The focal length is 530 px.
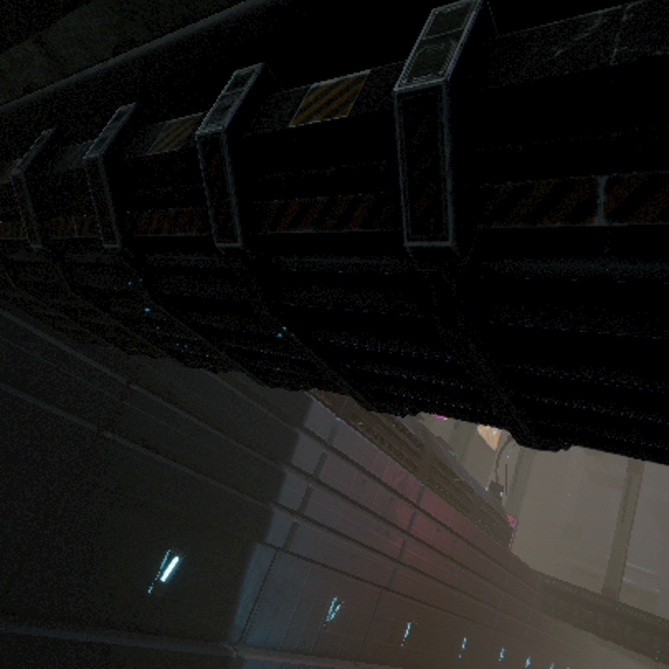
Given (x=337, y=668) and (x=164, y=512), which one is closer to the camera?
(x=164, y=512)

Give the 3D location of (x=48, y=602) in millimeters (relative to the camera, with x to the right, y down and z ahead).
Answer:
(-4767, 4472, 8831)

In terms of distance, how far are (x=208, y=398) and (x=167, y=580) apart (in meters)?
3.73

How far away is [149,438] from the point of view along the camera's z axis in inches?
385

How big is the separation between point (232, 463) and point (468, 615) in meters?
17.0

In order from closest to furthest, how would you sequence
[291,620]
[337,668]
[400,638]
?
[291,620] < [337,668] < [400,638]

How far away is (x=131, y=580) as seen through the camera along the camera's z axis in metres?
10.0

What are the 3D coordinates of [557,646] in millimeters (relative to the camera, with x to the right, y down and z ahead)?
(15353, 21514, 36479)

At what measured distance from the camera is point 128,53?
4223 mm

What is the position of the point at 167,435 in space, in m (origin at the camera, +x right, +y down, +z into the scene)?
(-3.18, 1.93, 10.07)

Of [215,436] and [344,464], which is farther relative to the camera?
[344,464]

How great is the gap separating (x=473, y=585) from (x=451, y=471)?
5.76 meters

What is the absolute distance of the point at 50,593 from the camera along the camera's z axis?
29.0ft

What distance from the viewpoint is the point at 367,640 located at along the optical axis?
17.0 meters

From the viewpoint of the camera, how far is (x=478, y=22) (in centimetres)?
220

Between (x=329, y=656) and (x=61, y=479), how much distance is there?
10970 mm

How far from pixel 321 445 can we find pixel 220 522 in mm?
3696

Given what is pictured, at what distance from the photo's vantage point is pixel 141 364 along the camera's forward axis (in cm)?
968

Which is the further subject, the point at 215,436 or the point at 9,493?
the point at 215,436

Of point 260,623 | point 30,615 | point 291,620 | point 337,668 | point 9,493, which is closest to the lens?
point 9,493

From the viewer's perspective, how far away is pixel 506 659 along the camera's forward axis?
2853cm

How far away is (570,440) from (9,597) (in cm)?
893

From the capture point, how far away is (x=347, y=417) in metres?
15.5
